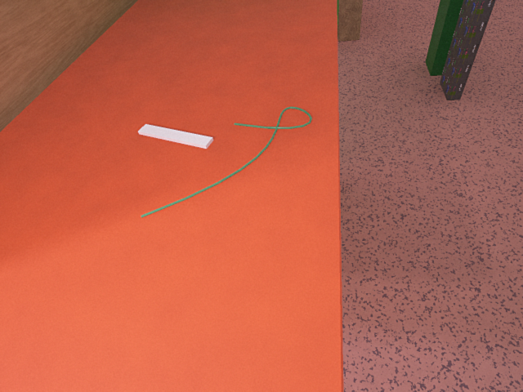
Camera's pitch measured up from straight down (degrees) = 42
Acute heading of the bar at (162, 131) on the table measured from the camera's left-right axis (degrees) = 25
